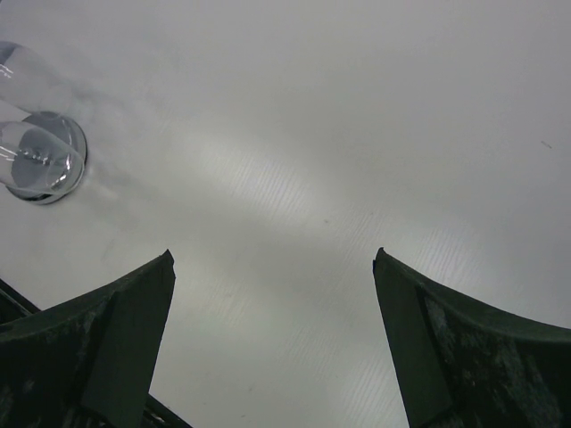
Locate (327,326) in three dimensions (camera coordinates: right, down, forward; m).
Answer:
(0.049, 0.137, 0.432)

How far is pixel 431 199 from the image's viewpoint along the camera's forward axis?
421 mm

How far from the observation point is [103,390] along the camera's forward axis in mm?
91

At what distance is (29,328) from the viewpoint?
0.076 meters

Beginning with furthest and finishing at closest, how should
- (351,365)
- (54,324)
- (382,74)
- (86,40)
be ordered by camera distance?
1. (86,40)
2. (382,74)
3. (351,365)
4. (54,324)

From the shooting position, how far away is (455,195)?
41.6cm

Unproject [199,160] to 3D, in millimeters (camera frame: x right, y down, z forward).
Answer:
(-126, -79, 497)

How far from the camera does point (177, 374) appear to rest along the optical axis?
469 mm

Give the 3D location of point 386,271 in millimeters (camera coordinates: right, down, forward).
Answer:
(37, 21, 131)

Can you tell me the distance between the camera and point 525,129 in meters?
0.406

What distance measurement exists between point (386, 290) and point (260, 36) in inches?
18.58

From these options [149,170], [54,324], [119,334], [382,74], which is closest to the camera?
[54,324]

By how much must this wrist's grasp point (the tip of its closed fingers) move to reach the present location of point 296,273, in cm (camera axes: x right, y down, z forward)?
(1.7, 5.4, 29.9)

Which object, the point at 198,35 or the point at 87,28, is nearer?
the point at 198,35

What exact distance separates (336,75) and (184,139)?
23.2 cm

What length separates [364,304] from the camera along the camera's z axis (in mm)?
425

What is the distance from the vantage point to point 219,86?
50.4 cm

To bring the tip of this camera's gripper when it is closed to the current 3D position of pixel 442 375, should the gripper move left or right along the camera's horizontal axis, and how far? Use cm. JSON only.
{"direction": "right", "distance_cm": 4.4}

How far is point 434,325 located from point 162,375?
47.7 centimetres

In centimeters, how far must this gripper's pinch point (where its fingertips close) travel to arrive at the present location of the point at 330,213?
30.5

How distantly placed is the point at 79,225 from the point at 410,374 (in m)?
0.554

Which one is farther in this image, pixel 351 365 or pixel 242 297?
pixel 242 297

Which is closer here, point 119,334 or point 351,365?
point 119,334

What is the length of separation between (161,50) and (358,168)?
0.354 meters

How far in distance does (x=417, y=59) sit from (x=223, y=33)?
279 millimetres

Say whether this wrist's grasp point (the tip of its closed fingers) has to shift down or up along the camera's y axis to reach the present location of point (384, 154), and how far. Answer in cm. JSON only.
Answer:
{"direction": "up", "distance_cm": 9.7}

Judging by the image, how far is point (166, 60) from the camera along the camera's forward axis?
20.82 inches
